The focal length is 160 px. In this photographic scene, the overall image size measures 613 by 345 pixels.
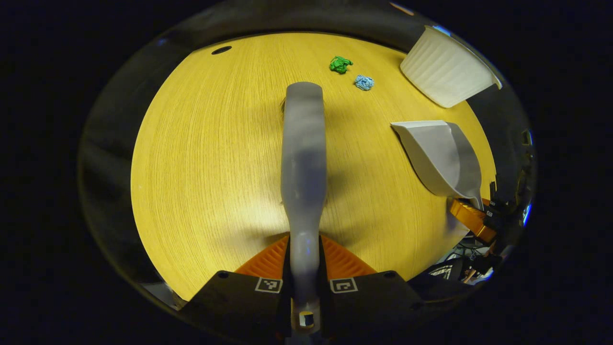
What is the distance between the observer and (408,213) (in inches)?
6.67

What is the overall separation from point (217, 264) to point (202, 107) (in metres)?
0.24

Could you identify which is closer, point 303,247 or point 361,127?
point 303,247

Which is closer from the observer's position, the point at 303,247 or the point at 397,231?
the point at 303,247

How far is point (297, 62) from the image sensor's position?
0.616 ft

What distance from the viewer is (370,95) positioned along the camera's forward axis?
0.20m

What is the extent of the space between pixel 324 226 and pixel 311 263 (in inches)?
2.68

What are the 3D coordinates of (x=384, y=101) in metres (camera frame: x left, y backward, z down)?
(-0.126, -0.197, -0.136)

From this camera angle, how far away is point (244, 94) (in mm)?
167

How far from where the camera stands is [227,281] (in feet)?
0.19

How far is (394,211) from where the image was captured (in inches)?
6.62

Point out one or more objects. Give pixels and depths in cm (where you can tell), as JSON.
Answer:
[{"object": "desktop", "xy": [201, 157], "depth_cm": 15.1}, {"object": "broom", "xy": [303, 157]}]

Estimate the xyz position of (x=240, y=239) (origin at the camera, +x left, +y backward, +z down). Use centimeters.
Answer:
(7.3, -14.4, 8.0)

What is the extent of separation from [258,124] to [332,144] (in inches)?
3.57

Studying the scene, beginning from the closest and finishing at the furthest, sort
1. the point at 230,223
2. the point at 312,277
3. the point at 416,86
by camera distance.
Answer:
the point at 312,277, the point at 230,223, the point at 416,86

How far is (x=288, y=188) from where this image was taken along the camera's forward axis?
4.15 inches

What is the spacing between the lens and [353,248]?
154 mm

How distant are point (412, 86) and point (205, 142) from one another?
0.40 m
